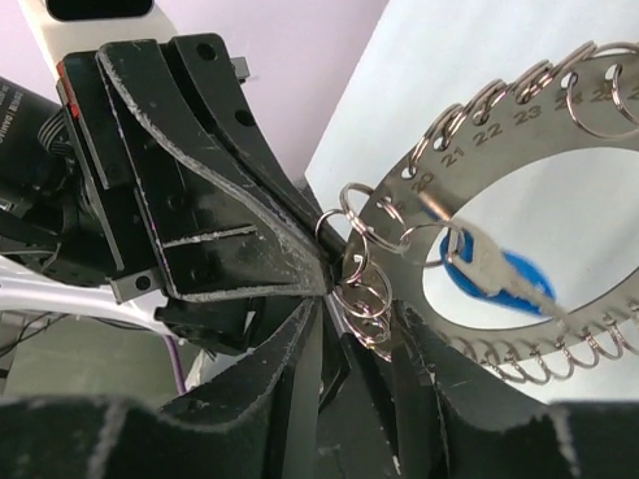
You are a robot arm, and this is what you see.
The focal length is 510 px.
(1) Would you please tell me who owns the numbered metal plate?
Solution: I'm sorry, but the photo can't show who owns it.
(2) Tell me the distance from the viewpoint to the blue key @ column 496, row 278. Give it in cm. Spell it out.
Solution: sixteen centimetres
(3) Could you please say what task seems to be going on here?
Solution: A robot gripper seems to be handling rings and a key on a numbered metal key holder.
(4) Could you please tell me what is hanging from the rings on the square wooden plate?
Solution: The plate is actually curved metal.
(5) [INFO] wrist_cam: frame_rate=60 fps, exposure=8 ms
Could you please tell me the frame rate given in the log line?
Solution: The log line gives a frame rate of 60 fps.
